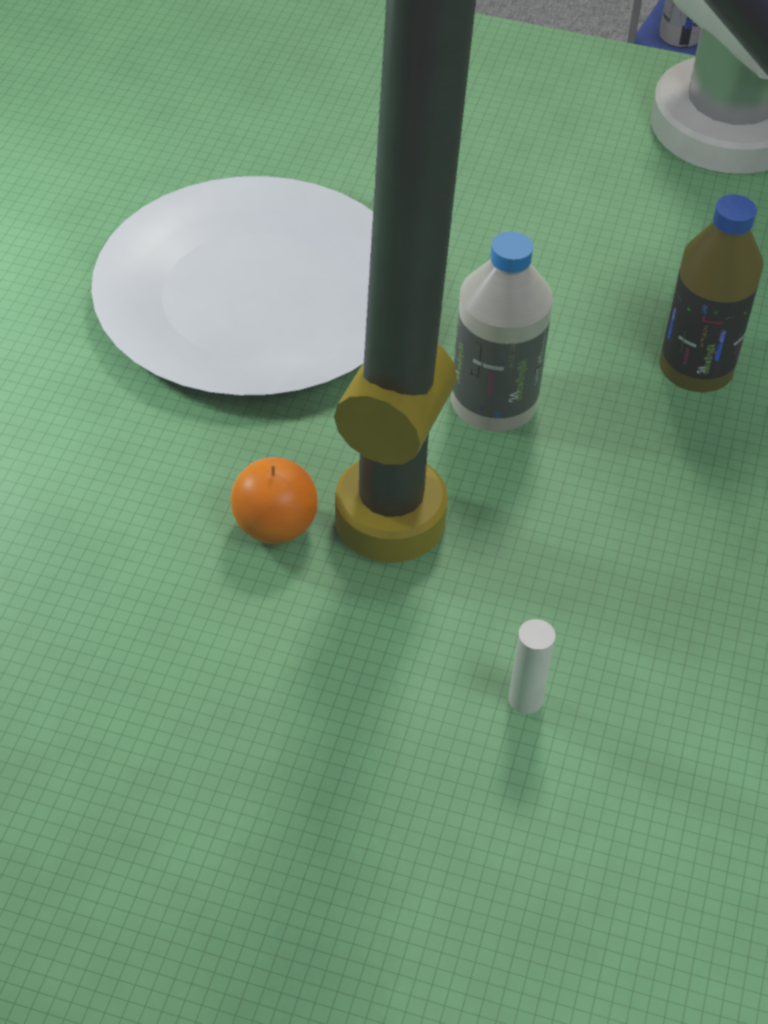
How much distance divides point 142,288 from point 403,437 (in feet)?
1.215

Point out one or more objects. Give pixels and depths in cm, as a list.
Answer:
- plate (240, 285): 135.8 cm

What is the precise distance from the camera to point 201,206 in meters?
1.405

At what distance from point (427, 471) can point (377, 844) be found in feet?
0.953

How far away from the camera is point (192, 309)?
1.338 m

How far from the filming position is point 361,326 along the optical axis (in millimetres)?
1320

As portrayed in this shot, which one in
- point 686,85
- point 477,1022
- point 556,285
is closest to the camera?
point 477,1022

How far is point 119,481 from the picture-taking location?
122.2 centimetres

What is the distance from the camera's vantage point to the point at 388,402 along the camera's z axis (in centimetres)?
105.6

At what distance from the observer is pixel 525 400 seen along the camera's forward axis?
1.248m

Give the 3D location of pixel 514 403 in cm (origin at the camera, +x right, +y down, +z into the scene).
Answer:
(10.0, -8.3, 124.4)

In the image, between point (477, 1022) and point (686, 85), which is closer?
point (477, 1022)

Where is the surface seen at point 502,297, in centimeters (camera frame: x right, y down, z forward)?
(8.6, -15.5, 117.4)

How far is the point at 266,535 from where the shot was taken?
1158mm

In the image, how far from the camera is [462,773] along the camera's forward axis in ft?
3.510

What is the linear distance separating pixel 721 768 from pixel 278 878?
30.3 cm

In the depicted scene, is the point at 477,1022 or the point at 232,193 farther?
the point at 232,193

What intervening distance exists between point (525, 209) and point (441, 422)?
271 millimetres
